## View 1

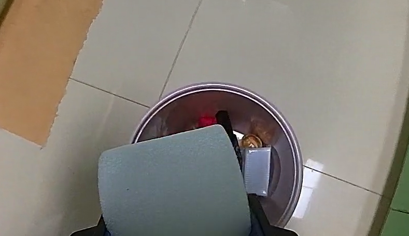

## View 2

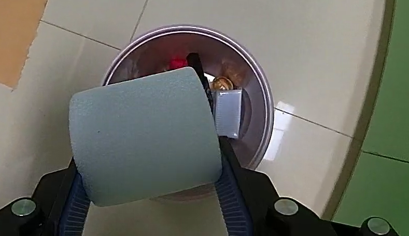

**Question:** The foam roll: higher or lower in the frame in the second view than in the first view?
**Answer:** higher

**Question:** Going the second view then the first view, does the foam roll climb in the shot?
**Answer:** no

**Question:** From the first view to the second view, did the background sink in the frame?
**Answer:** no

